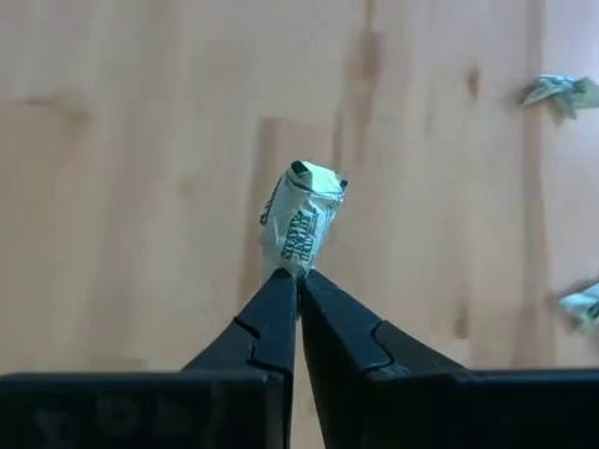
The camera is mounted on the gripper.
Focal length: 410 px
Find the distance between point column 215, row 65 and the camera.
8.7 in
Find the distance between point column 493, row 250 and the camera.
9.6 in
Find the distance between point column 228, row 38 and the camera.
8.8 in
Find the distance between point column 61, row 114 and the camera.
7.8 in
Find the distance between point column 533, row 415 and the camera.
1.5 in
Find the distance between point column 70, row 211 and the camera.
7.7 in
